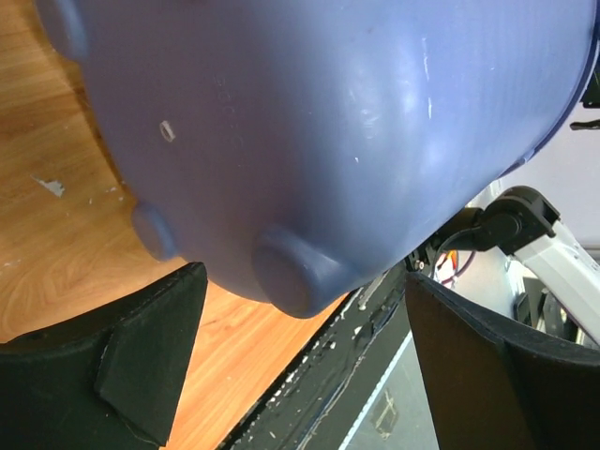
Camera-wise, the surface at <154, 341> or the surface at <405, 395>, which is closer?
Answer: surface at <154, 341>
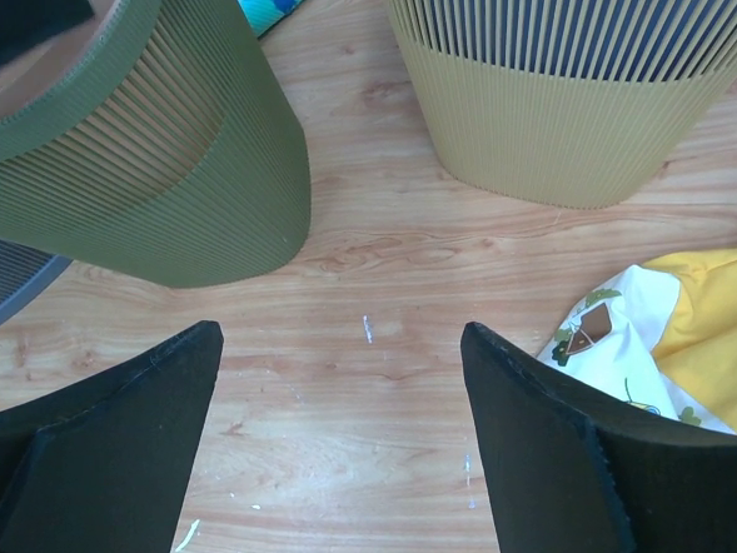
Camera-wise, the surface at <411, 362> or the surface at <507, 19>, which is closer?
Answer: surface at <507, 19>
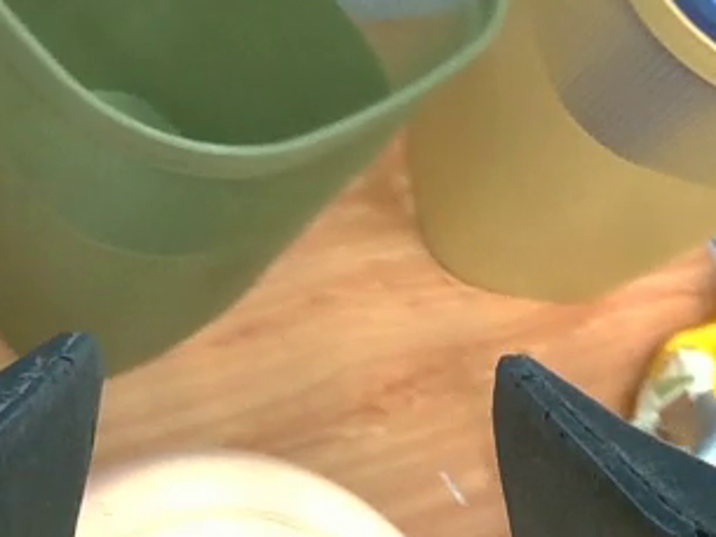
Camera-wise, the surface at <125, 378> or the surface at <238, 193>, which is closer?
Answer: surface at <238, 193>
